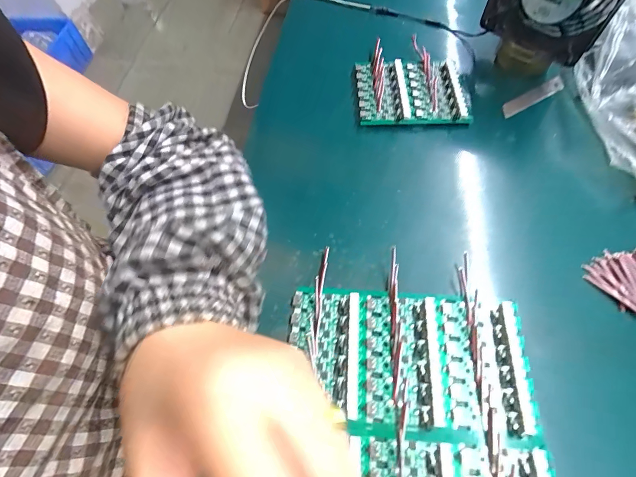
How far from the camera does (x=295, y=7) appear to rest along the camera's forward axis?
542mm

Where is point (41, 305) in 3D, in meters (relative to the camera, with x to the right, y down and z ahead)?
(-0.140, 0.034, 0.176)

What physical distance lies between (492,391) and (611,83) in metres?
0.318

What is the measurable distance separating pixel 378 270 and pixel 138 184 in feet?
0.680

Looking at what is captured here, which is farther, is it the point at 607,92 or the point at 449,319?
the point at 607,92

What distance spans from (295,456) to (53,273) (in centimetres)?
16.3

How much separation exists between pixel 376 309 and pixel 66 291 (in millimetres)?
217

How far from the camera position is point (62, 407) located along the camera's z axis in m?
0.187

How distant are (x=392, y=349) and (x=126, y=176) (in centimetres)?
24.1

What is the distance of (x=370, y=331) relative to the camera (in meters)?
0.287

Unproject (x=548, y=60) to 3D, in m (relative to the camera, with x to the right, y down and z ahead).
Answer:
(0.259, -0.200, 0.389)

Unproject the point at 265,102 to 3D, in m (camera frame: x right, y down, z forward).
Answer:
(-0.097, -0.249, 0.634)

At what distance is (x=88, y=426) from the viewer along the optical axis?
0.215 m

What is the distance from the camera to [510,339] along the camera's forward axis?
275 millimetres

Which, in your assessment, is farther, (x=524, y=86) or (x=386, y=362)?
(x=524, y=86)

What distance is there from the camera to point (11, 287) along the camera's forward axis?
0.544ft

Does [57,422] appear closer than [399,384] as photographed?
Yes

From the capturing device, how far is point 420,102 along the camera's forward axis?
1.291 ft

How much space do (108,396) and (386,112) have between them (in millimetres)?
366

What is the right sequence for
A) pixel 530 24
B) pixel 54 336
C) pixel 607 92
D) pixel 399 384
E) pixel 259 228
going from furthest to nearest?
pixel 530 24
pixel 607 92
pixel 399 384
pixel 259 228
pixel 54 336

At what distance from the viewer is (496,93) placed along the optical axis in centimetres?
42.8

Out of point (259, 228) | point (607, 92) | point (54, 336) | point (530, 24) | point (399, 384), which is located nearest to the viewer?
point (54, 336)

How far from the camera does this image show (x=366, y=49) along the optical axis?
0.536 meters
